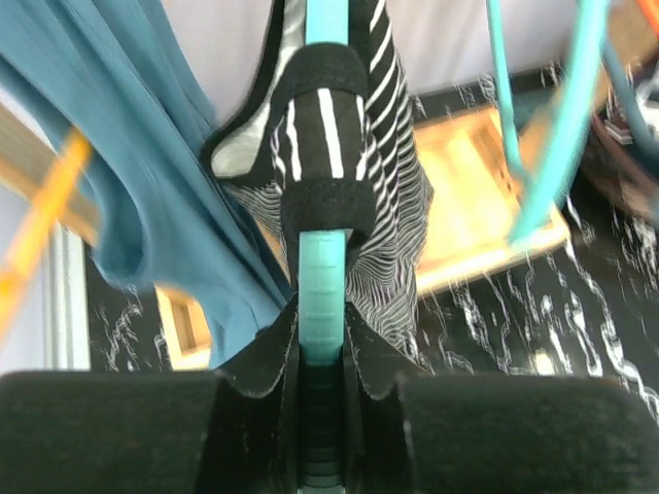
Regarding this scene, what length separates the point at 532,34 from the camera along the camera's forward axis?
65.9 centimetres

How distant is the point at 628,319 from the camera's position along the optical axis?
0.568 metres

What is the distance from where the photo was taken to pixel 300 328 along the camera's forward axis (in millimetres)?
106

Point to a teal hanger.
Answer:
[321, 298]

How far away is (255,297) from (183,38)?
1.138 feet

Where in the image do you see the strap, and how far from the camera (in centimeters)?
[324,134], 10.1 centimeters

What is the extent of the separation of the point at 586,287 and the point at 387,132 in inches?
22.02

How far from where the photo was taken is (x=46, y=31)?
16.3cm

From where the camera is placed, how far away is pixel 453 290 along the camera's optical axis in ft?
1.920

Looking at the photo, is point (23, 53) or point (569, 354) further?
point (569, 354)

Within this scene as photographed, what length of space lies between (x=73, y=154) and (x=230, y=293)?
20.6 cm

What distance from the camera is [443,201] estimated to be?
0.632 metres

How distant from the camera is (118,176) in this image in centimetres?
20.8

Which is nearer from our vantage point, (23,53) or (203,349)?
(23,53)

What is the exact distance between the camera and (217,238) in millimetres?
301

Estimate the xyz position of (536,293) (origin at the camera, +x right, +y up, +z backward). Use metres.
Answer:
(0.301, -0.063, -0.583)

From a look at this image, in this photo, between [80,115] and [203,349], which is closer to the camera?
[80,115]

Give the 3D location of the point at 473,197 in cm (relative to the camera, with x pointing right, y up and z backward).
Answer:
(22.5, 8.5, -63.5)

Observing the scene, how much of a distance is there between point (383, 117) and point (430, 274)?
0.407m
